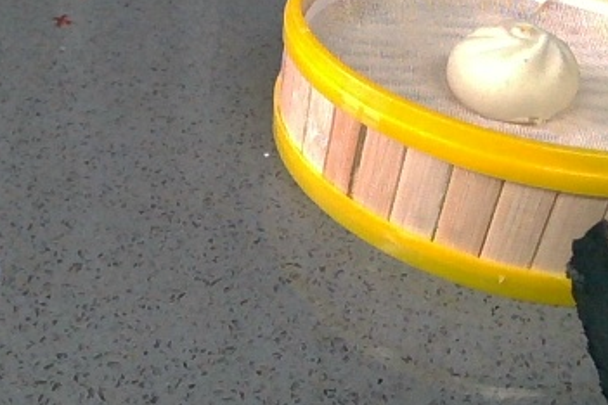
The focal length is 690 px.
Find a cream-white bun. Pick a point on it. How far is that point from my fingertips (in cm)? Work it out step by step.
Where the fingertips would meet: at (276, 259), depth ≈ 10.2 cm
Cream-white bun: at (511, 70), depth ≈ 30.9 cm
Ahead = object depth - fingertip depth = 30.9 - 10.2 = 20.7 cm
Right of the fingertips ≈ 12.4 cm
Down from the fingertips ≈ -4.1 cm
Straight-line distance = sqrt(ahead^2 + right^2 + down^2) = sqrt(20.7^2 + 12.4^2 + (-4.1)^2) = 24.5 cm
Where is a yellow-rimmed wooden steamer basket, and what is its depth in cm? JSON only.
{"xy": [480, 203], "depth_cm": 24.7}
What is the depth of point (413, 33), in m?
0.390
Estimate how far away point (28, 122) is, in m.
0.353
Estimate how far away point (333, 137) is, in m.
0.283
